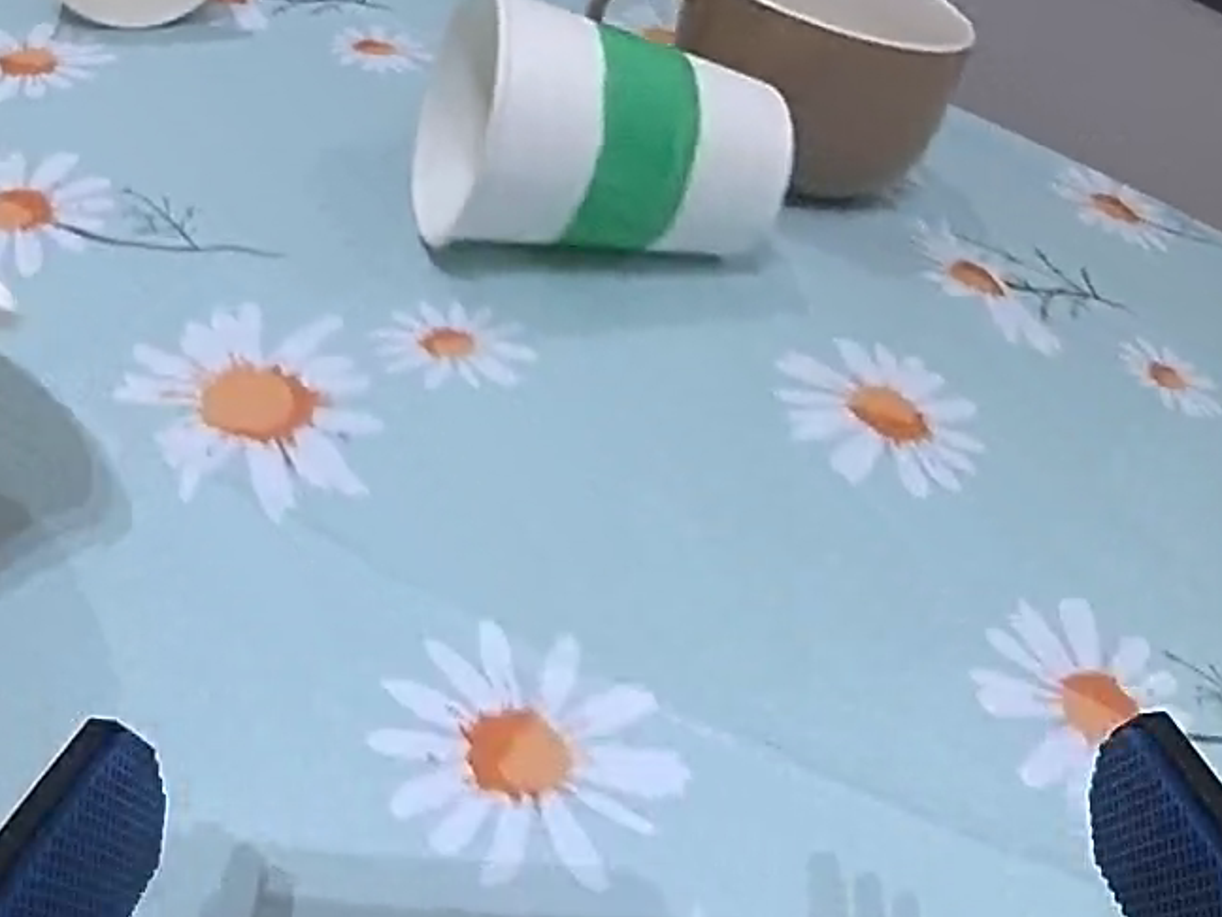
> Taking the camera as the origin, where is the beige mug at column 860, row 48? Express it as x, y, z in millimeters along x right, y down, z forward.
(76, -107, 332)
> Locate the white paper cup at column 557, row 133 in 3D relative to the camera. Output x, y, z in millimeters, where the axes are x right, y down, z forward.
(-12, -66, 279)
